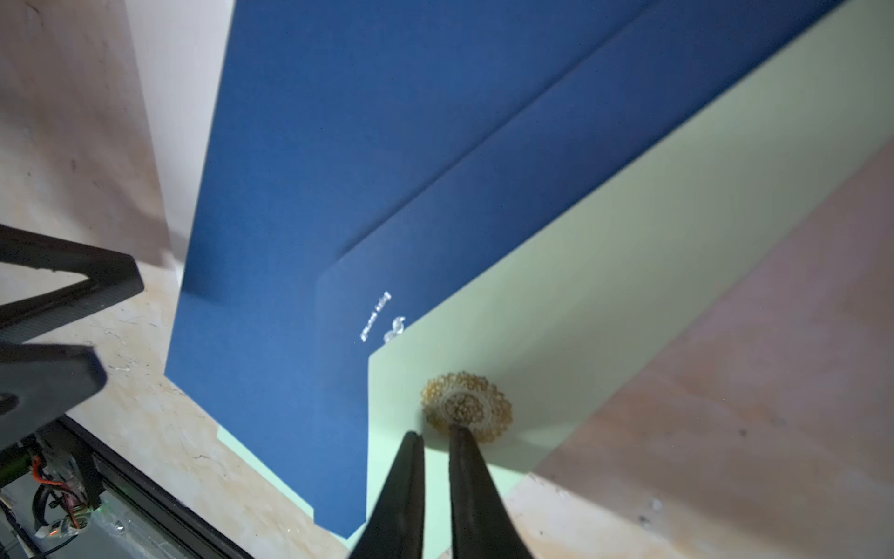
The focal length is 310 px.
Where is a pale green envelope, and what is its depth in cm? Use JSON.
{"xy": [560, 323], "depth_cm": 7.7}
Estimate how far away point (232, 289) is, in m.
0.112
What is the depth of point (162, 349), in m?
0.164
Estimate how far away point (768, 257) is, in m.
0.061
